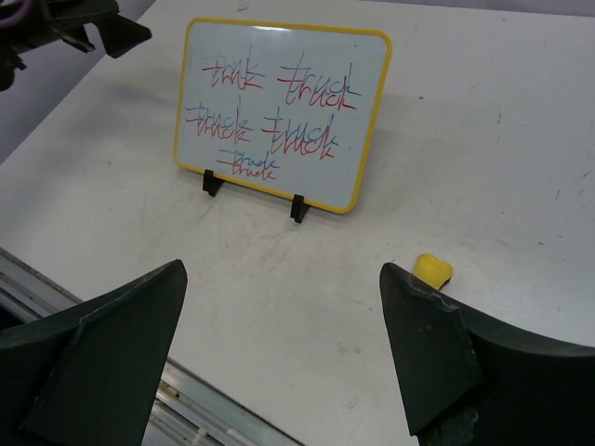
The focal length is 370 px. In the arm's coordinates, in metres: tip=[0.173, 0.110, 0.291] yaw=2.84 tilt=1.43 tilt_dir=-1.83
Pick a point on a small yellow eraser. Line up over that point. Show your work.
Small yellow eraser: at (432, 269)
Going straight down, the gripper lands at: (354, 376)
Gap right in the picture ≈ 0.095 m
Gap up in the picture ≈ 0.103 m
Picture right, in the arm's axes = (cos(yaw), sin(yaw)) = (cos(2.84), sin(2.84)) = (-0.955, 0.297)
Picture up, in the arm's axes = (-sin(yaw), cos(yaw)) = (-0.297, -0.955)
Move = gap right × picture right + gap up × picture up = 0.095 × (-0.955, 0.297) + 0.103 × (-0.297, -0.955) = (-0.121, -0.070) m
Goal = tip + move = (0.173, 0.110) + (-0.121, -0.070) = (0.052, 0.040) m
Distance to move = √((-0.121)² + (-0.070)²) = 0.140 m
Already lined up (within 0.02 m)? 0.140 ≥ 0.02, so no
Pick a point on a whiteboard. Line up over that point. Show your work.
Whiteboard: at (280, 98)
Going straight down, the gripper lands at: (354, 376)
Gap right in the picture ≈ -0.061 m
Gap up in the picture ≈ 0.317 m
Picture right, in the arm's axes = (cos(yaw), sin(yaw)) = (cos(2.84), sin(2.84)) = (-0.955, 0.297)
Picture up, in the arm's axes = (-sin(yaw), cos(yaw)) = (-0.297, -0.955)
Move = gap right × picture right + gap up × picture up = -0.061 × (-0.955, 0.297) + 0.317 × (-0.297, -0.955) = (-0.036, -0.321) m
Goal = tip + move = (0.173, 0.110) + (-0.036, -0.321) = (0.137, -0.211) m
Distance to move = √((-0.036)² + (-0.321)²) = 0.323 m
Already lined up (within 0.02 m)? 0.323 ≥ 0.02, so no
